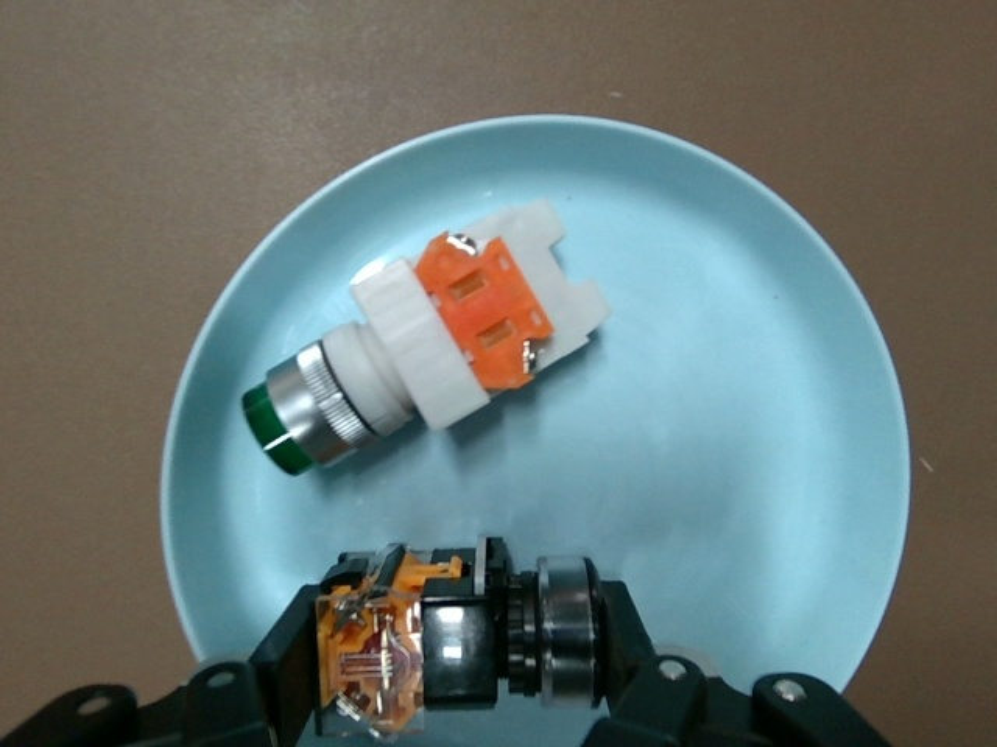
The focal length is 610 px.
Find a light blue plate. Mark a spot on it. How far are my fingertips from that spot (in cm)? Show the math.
Where the fingertips would meet: at (466, 607), depth ≈ 16.4 cm
Light blue plate: at (714, 452), depth ≈ 16.5 cm
Forward = object depth − fingertip depth = 16.5 − 16.4 = 0.1 cm
Right of the fingertips ≈ 6.8 cm
Down from the fingertips ≈ -4.2 cm
Straight-line distance = √(forward² + right² + down²) = √(0.1² + 6.8² + (-4.2)²) = 8.0 cm
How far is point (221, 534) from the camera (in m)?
0.150
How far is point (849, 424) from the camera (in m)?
0.162
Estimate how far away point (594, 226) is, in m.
0.156
